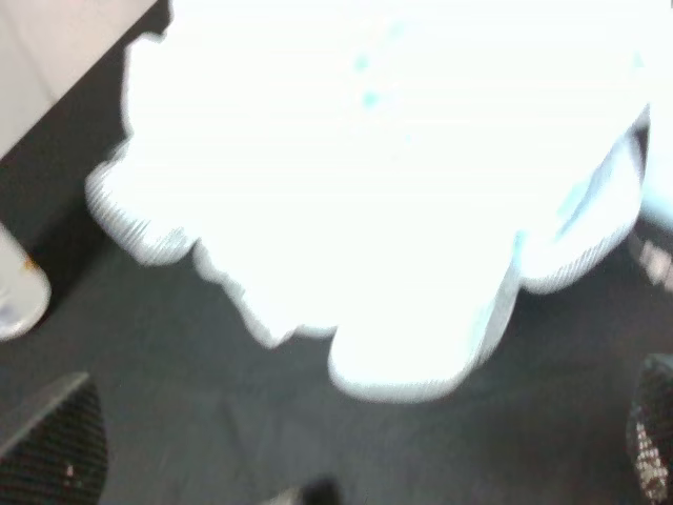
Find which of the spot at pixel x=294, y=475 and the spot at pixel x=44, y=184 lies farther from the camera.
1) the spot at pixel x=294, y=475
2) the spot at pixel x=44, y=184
2) the spot at pixel x=44, y=184
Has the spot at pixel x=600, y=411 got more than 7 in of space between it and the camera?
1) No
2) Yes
2) Yes
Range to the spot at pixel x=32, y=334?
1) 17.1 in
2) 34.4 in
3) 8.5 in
1) 17.1 in
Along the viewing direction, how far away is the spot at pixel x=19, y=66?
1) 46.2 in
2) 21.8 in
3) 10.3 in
2) 21.8 in
